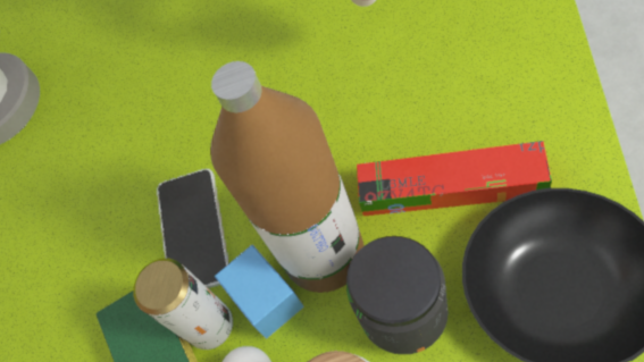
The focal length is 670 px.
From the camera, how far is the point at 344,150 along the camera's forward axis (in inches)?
29.89

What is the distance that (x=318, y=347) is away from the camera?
660 mm

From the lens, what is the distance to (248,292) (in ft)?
2.122

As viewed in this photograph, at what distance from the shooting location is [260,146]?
46.2cm

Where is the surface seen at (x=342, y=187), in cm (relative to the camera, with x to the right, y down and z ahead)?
(1.7, 0.6, 57.8)

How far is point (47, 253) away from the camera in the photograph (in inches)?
30.43

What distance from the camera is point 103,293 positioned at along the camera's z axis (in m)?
0.734

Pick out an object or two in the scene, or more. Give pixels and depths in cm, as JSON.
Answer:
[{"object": "jar", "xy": [398, 294], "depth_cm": 56.1}, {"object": "sponge", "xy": [145, 352], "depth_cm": 65.1}]

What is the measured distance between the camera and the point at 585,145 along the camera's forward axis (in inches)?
27.81

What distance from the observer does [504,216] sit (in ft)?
2.141

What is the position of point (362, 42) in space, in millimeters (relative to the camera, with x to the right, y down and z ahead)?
(49, -169, 825)

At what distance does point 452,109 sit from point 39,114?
0.541 meters
